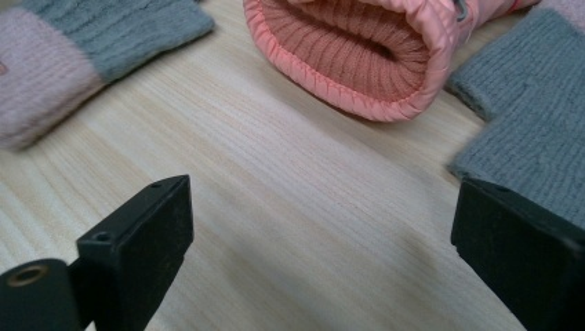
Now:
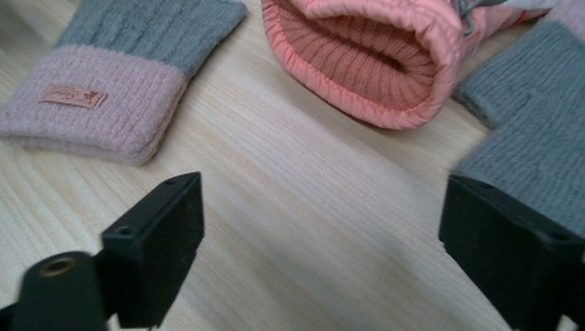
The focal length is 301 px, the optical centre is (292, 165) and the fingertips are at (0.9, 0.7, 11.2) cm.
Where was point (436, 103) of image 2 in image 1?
[430, 91]
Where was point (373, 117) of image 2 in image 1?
[362, 110]
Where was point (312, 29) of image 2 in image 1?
[296, 17]
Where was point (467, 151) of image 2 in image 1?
[462, 144]
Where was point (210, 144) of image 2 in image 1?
[188, 141]
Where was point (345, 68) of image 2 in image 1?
[332, 58]
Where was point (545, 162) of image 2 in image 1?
[545, 153]
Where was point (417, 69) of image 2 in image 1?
[408, 56]
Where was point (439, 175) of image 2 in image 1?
[434, 171]
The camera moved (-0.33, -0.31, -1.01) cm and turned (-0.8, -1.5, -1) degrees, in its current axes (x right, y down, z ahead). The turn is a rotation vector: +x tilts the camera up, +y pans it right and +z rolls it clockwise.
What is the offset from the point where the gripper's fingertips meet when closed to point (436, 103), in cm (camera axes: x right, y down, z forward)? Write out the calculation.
Match in image 1: (430, 91)
Lens distortion: small
With the camera's turn undone = (430, 91) rotated by (0.8, 1.5, 1) degrees = (441, 88)
Shift in y = 88 - 103 = -15 px
Pixels from centre = 88 - 165 = -77 px
Depth = (focal length * move down - pixels from centre * move ahead) / shift = (301 * (-0.31) - (-77) * (-1.01)) / (-15) = (-93.31 - 77.77) / (-15) = -171.08 / (-15) = 11.4 cm
Right of the camera = (x - centre x) * depth / focal length = (436 - 292) * 11.4 / 301 = 5.5 cm
Down from the camera = (y - centre y) * depth / focal length = (103 - 165) * 11.4 / 301 = -2.3 cm
Offset = (right, down, depth) - fingertips = (5.5, -2.3, 11.4) - (0.9, 0.7, 11.2) = (4.6, -3.0, 0.2) cm
Would the fingertips close on that exact spot? no
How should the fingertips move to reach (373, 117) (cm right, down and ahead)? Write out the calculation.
Match in image 1: (362, 110)
Lens distortion: small, but the shift is too small to rely on once the turn is undone
Depth ~ 13.5 cm
Right of the camera = (x - centre x) * depth / focal length = (373 - 292) * 13.5 / 301 = 3.6 cm
Down from the camera = (y - centre y) * depth / focal length = (117 - 165) * 13.5 / 301 = -2.2 cm
Offset = (right, down, depth) - fingertips = (3.6, -2.2, 13.5) - (0.9, 0.7, 11.2) = (2.7, -2.9, 2.3) cm
Would the fingertips close on that exact spot? no
